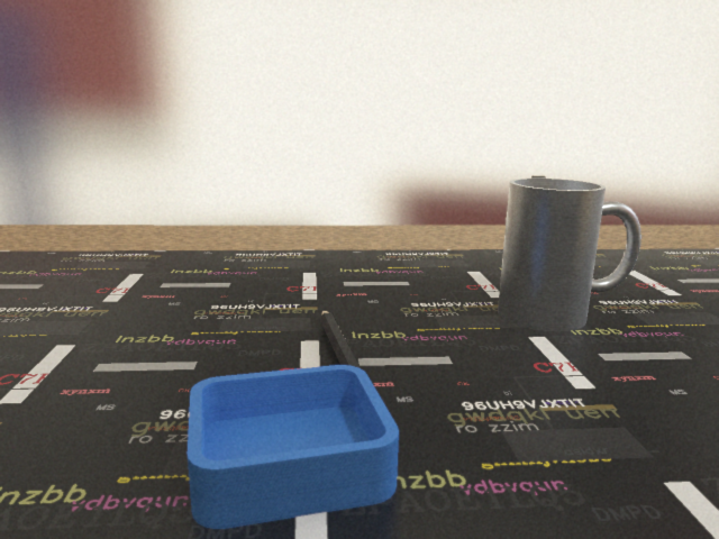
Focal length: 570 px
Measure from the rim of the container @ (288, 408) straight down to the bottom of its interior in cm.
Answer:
approximately 2 cm
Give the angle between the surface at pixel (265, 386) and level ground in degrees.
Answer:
approximately 90 deg
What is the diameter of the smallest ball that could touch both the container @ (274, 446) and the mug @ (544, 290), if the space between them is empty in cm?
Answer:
approximately 17 cm
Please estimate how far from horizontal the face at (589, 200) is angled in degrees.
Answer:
approximately 90 deg
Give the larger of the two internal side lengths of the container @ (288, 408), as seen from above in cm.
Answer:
approximately 7 cm
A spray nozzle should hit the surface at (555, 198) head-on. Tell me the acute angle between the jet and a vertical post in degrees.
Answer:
approximately 90 deg
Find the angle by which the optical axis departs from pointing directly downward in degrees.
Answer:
approximately 73 deg
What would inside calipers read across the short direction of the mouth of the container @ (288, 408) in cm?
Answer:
approximately 6 cm
